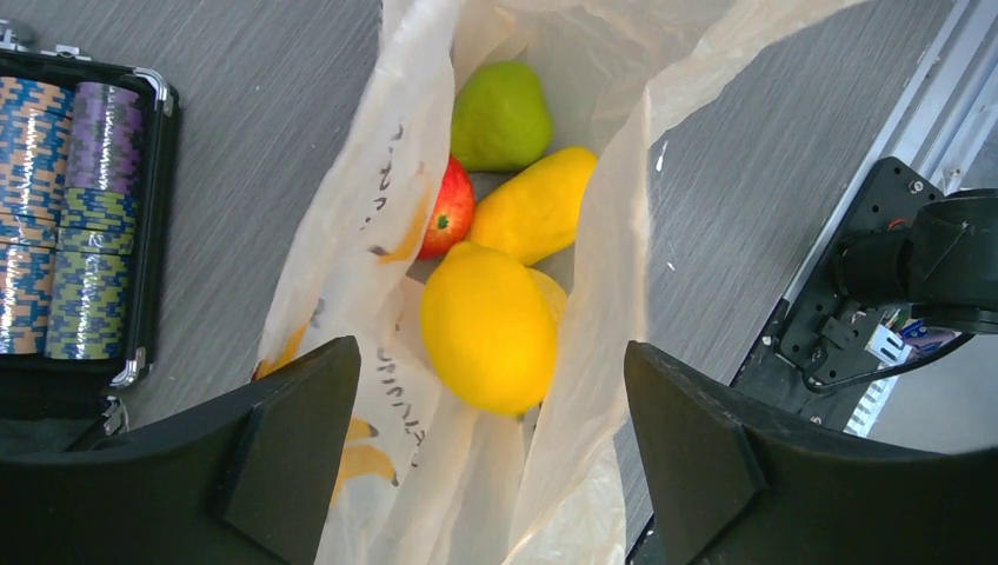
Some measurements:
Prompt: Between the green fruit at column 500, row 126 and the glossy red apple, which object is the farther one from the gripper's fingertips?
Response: green fruit

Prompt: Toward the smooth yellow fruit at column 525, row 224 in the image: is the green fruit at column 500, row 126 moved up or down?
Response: down

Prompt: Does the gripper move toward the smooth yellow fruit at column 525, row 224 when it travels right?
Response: Yes.

